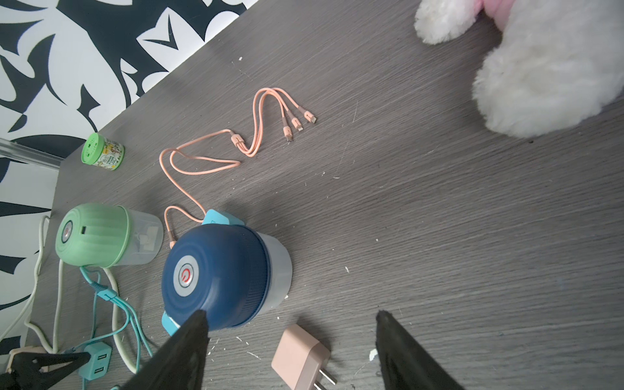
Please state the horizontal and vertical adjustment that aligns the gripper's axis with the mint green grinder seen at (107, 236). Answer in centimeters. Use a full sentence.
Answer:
The sideways and vertical offset from the gripper's axis to the mint green grinder seen at (107, 236) is 26.9 centimeters left and 9.3 centimeters down.
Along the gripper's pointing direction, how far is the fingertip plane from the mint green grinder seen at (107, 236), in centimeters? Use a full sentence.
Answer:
Moving straight along its axis, the tool tip reaches the level of the mint green grinder seen at (107, 236) after 18.2 centimeters.
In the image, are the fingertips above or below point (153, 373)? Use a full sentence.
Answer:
The fingertips appear above point (153, 373) in the image.
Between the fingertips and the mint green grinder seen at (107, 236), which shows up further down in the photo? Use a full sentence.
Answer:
In the photo, the fingertips appear further down.
